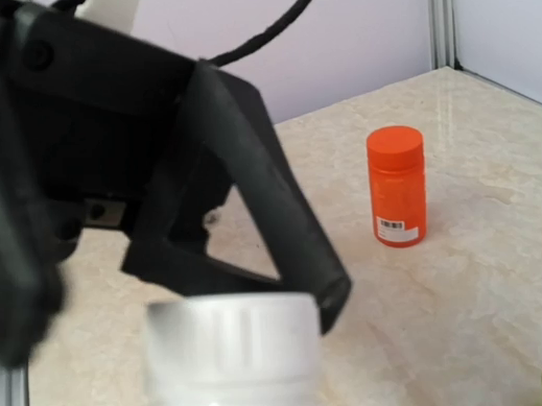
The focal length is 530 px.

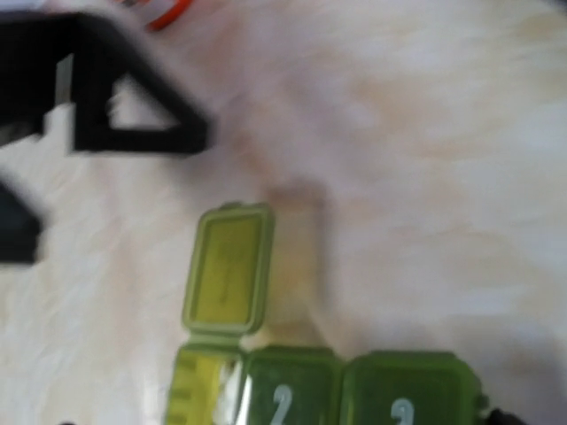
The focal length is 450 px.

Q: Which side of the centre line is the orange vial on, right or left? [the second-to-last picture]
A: Right.
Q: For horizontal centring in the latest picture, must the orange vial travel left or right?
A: Right.
